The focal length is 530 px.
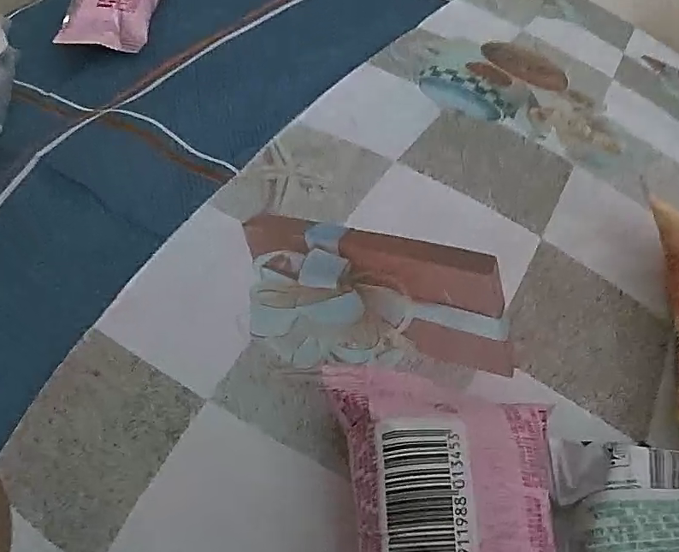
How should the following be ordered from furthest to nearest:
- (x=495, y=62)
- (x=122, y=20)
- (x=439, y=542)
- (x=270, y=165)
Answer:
1. (x=495, y=62)
2. (x=122, y=20)
3. (x=270, y=165)
4. (x=439, y=542)

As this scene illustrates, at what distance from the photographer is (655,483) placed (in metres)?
0.118

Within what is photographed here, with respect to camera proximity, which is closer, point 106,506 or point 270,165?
point 106,506

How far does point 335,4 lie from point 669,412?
0.293 m

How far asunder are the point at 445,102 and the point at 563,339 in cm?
13.5

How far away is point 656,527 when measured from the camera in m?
0.111

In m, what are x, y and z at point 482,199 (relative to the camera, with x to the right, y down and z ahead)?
(0.058, -0.033, 0.211)

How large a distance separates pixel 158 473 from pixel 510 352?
0.119 meters

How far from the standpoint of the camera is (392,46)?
10.92 inches

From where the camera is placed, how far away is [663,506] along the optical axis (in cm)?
11.4

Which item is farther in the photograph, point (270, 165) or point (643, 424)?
point (270, 165)

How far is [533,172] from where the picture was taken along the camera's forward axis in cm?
22.7

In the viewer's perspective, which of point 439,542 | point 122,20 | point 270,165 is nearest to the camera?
point 439,542

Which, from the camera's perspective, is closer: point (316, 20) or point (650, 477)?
point (650, 477)

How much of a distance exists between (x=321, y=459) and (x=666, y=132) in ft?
0.942

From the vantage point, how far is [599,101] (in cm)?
27.8

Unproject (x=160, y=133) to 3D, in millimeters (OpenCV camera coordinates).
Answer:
(-78, -66, 219)

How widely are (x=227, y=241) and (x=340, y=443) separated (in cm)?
8.3

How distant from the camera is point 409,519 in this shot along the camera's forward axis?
103 mm

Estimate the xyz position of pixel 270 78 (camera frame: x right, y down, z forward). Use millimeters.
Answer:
(-35, -100, 248)

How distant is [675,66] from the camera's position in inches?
13.67

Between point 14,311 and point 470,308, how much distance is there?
162mm

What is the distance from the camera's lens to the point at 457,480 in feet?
0.352
